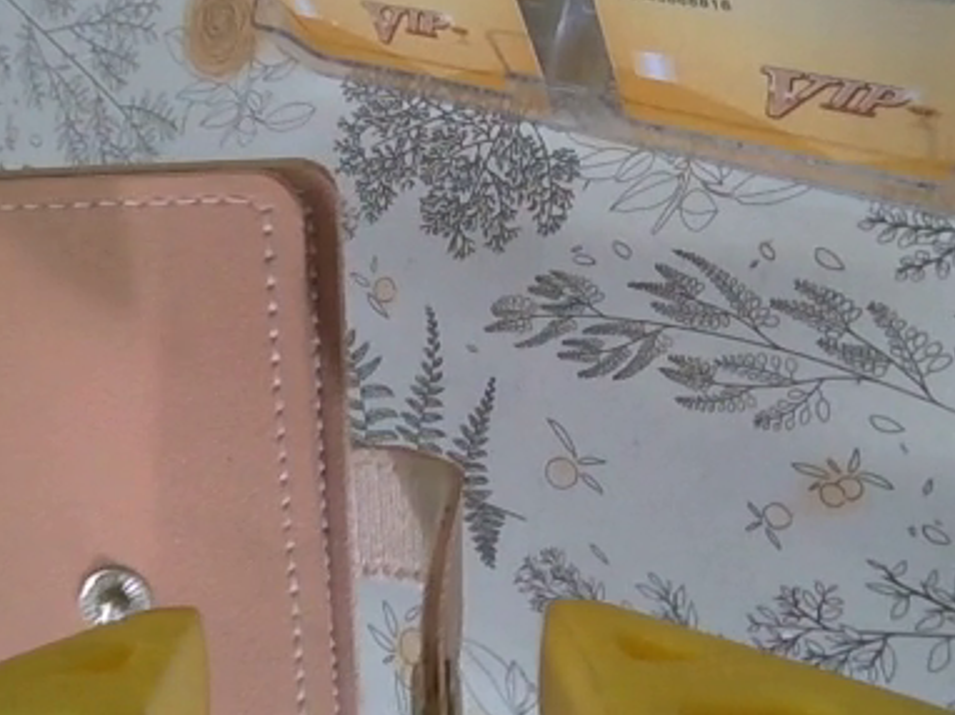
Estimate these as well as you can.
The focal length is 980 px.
Q: To aim at the wallet at [86, 423], where should the TCP go, across and up or down?
A: 0.033m to the left, then 0.008m up
Q: Relative to where the hand is now, is the floral-print table cover at [818, 428] left or right?
A: right
Q: Depth to the wallet at [86, 423], please.
A: about 0.113m
Q: Report the distance the floral-print table cover at [818, 428] lies ahead of the fingertips along the gripper's heading.
A: about 0.108m
